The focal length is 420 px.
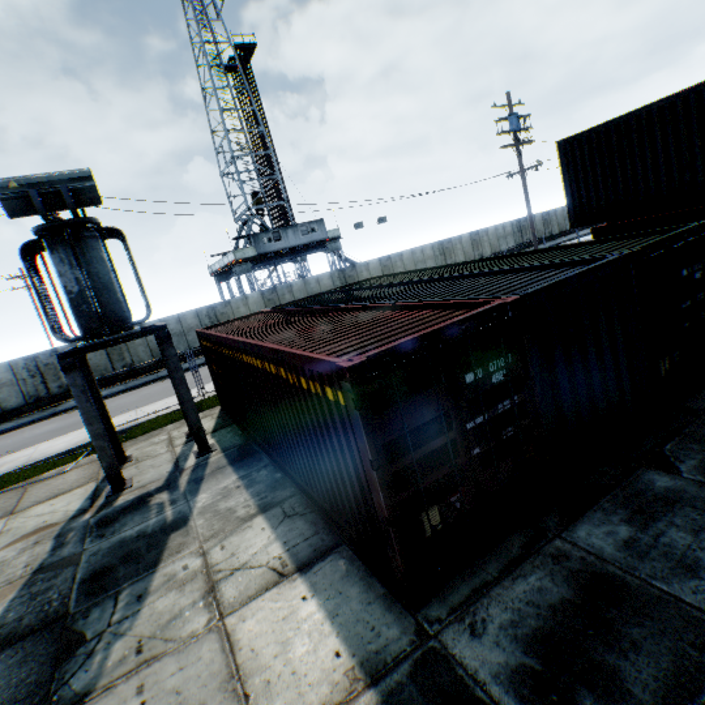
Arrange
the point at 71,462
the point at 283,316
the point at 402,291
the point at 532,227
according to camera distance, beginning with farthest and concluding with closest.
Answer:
the point at 532,227, the point at 71,462, the point at 283,316, the point at 402,291

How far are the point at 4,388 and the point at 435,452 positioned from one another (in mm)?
29997

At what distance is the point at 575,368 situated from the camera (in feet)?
19.8

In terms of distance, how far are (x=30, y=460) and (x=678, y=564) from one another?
19.0 m

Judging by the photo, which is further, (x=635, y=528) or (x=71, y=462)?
(x=71, y=462)

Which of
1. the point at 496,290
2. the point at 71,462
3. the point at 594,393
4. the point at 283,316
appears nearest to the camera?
the point at 594,393

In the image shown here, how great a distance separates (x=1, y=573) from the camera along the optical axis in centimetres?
833

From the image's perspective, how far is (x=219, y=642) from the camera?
528 cm

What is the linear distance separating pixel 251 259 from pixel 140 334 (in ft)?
83.9

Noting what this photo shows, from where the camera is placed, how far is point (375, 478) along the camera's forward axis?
459 centimetres

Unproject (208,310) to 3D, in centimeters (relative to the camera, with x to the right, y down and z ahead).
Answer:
(-1046, -314, 3041)

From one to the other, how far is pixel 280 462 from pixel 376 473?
5.10m

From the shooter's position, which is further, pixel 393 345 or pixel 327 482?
pixel 327 482

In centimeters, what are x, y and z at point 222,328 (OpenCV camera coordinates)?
(-434, -83, 1403)

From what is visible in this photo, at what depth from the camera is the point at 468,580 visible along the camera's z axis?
5.14 metres

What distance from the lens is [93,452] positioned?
47.8 ft

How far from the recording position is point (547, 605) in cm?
454

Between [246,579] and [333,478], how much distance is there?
1936 millimetres

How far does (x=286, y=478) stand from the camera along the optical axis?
29.2 feet

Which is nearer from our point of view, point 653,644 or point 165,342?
point 653,644

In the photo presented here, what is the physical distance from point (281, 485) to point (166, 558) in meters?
2.33

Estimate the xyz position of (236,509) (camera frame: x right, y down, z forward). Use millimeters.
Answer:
(-2219, 3012, 8229)

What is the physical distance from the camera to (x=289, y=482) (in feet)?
28.6
